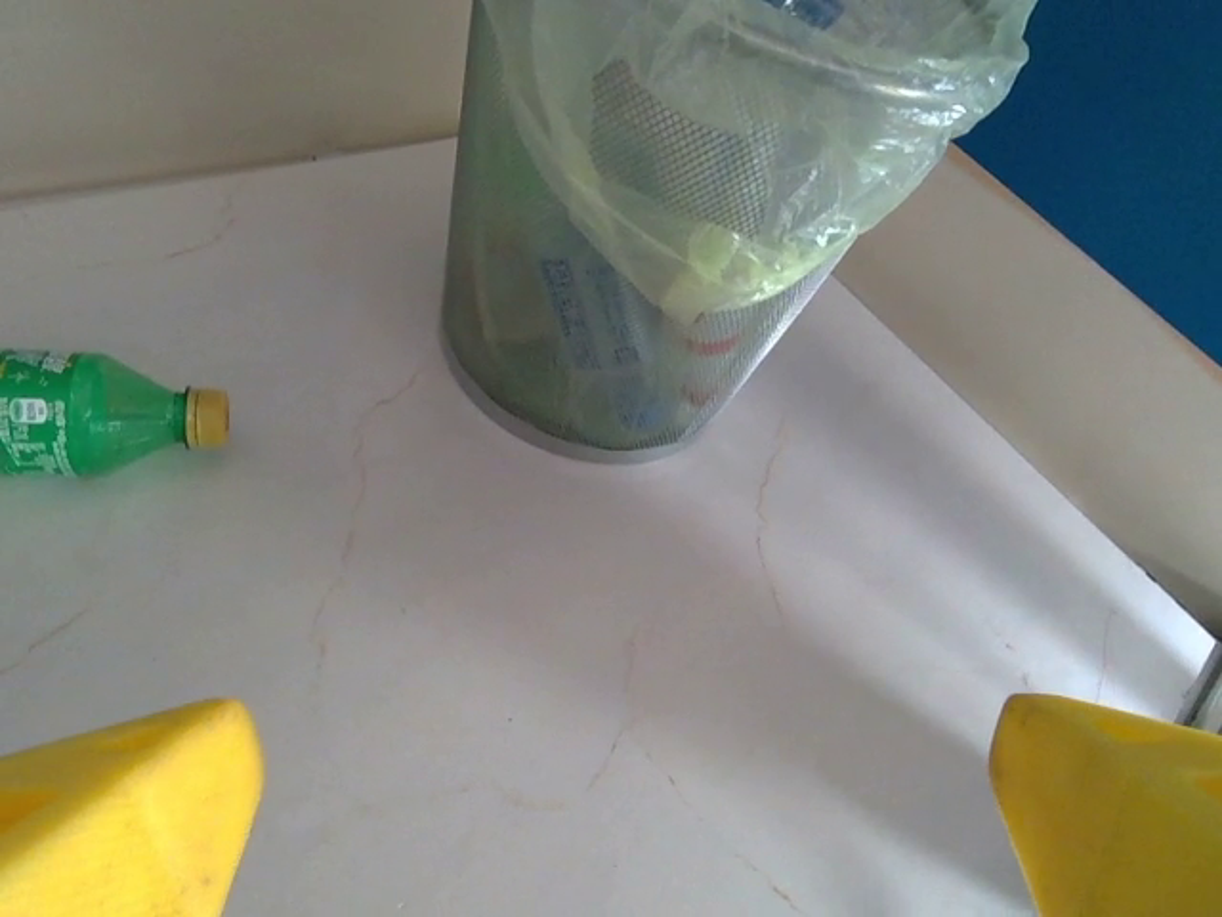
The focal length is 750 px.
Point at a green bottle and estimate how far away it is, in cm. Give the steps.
Location: (79, 415)
Edge pixels: (114, 362), (114, 467)
Span in pixels = 467 − 362 = 105 px
Physical span ≈ 5.1 cm
Depth = focal length × physical span ÷ span in pixels = 750 × 5.1 ÷ 105 = 36.4 cm
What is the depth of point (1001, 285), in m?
0.676
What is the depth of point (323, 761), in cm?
34.2
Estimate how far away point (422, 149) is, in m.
0.629
